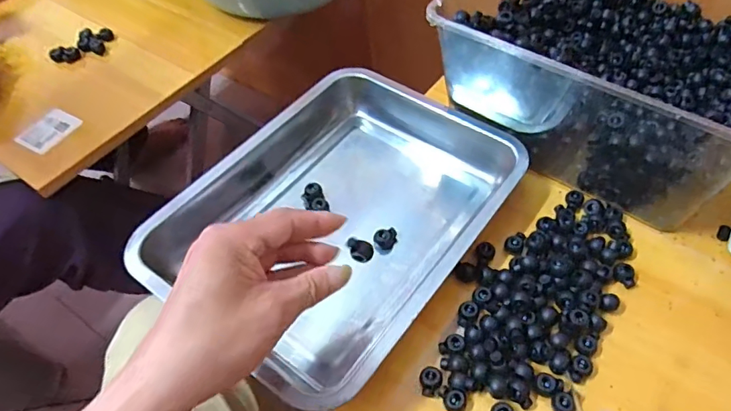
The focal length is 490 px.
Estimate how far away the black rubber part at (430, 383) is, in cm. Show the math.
Edge pixels: (430, 366), (430, 397)
Real size ~ 2.5 cm
Apparent size = 397 - 366 = 31 px
Distance = focal length * real size / apparent size = 490 * 2.5 / 31 = 39.5 cm
